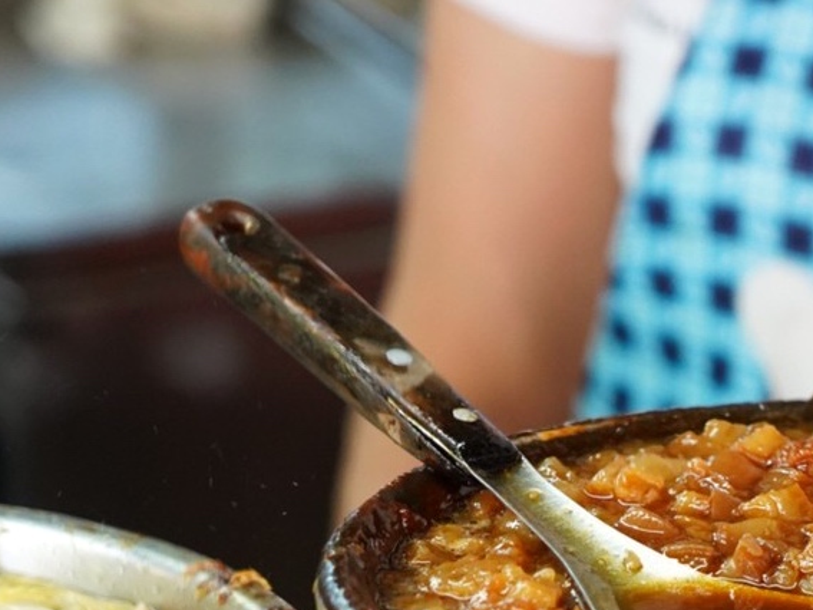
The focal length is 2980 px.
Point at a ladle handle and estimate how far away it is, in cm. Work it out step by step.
Location: (339, 335)
Endpoints: (187, 213), (505, 471)
Size in pixels = √((505 − 187)² + (471 − 213)²) = 409 px
Actual size ≈ 10.4 cm
Depth = focal length × actual size / size in pixels = 2980 × 10.4 / 409 = 75.8 cm
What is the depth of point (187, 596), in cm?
83.2
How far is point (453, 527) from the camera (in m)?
0.754
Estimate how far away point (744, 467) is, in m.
0.788
